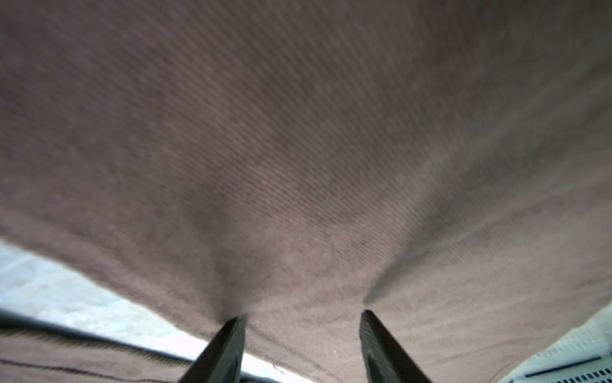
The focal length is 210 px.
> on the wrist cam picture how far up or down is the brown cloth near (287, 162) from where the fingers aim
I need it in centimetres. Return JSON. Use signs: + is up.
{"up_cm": 7.2}
